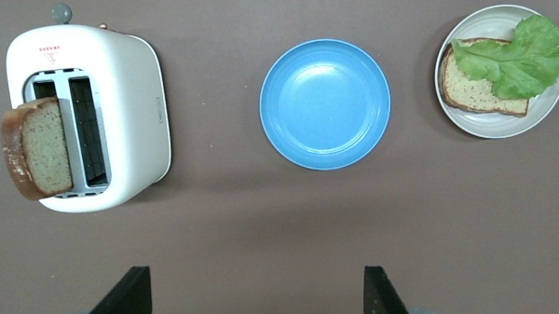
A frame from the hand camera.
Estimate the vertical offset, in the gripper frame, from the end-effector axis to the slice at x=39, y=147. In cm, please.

3.2 cm up.

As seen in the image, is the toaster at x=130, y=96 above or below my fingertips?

Above.

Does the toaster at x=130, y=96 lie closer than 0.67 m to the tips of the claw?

Yes.

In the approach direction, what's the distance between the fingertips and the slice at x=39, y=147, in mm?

218 mm.

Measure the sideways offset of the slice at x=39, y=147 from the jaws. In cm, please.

24.6 cm to the left.

